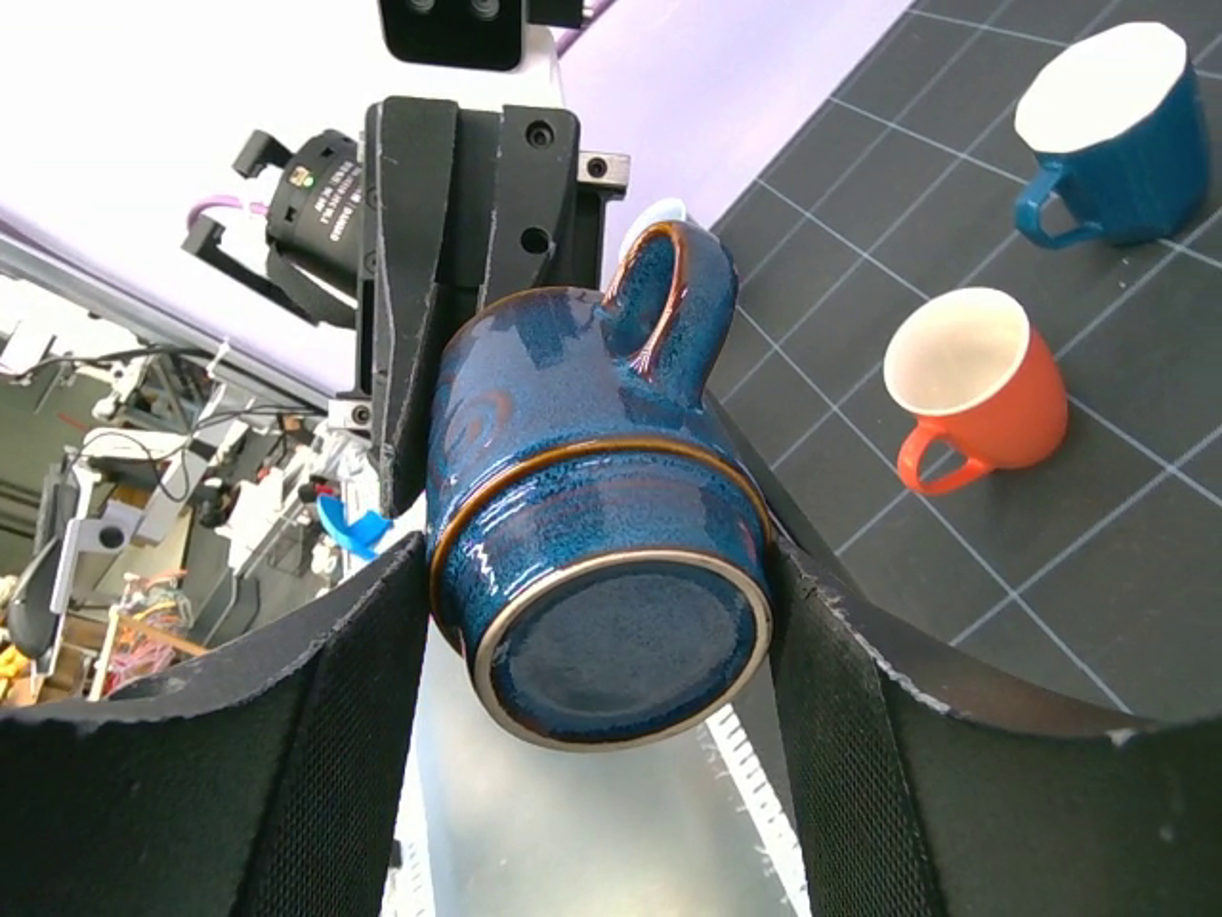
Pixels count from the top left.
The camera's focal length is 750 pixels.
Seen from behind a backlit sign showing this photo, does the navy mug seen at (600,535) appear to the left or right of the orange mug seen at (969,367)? right
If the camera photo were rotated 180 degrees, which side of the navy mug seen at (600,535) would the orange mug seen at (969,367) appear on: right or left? left
